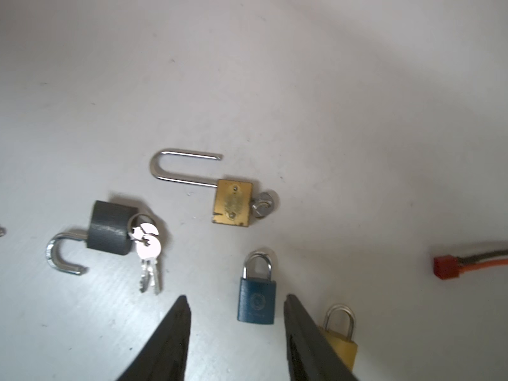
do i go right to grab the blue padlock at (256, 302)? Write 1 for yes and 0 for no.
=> 1
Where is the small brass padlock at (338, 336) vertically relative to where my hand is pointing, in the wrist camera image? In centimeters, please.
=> Down: 5.7 centimeters.
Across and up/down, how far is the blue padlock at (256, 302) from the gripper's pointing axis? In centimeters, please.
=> Right: 1.4 centimeters / down: 4.0 centimeters.
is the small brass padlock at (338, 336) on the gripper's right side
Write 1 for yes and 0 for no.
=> 1
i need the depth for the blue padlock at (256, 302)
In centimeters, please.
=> 14.0 centimeters.
